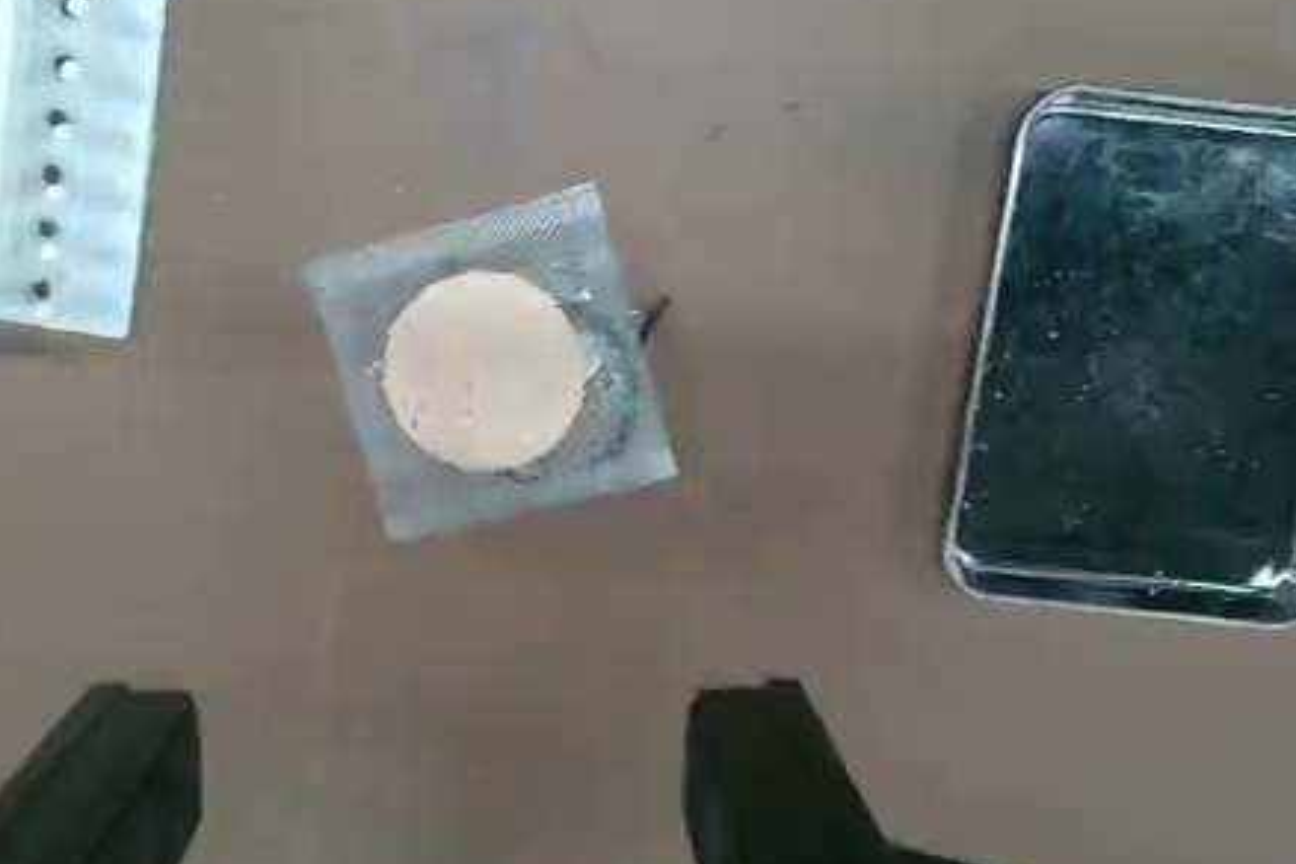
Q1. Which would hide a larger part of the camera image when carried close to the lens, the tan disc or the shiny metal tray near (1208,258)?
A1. the shiny metal tray

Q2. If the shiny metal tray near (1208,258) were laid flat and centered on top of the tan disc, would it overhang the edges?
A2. yes

